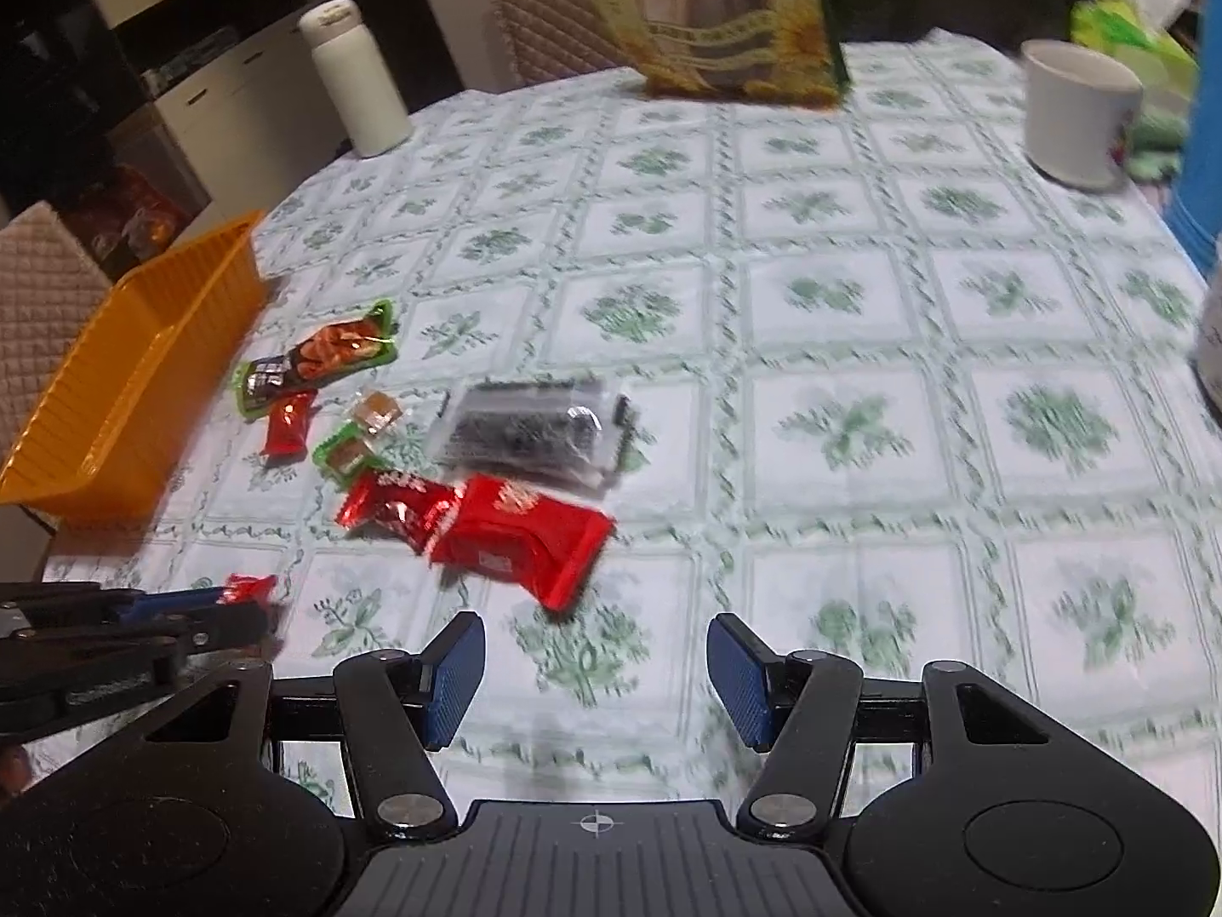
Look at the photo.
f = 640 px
If the camera's far clipping plane were pulled steadily inward, which of the red snack packet seen at (533, 540) or the dark snack stick packet seen at (334, 352) would get clipped first? Answer: the dark snack stick packet
If you stood facing the lens, would the red snack packet seen at (533, 540) be on your right compared to the dark snack stick packet seen at (334, 352)? Answer: no
Which side edge of the image does the dark snack stick packet seen at (334, 352) fail to be nearer to than the red snack packet seen at (533, 540), right or left? Answer: right
Would the dark snack stick packet seen at (334, 352) need a longer hook than the red snack packet seen at (533, 540) to pull it in to the camera? Answer: yes
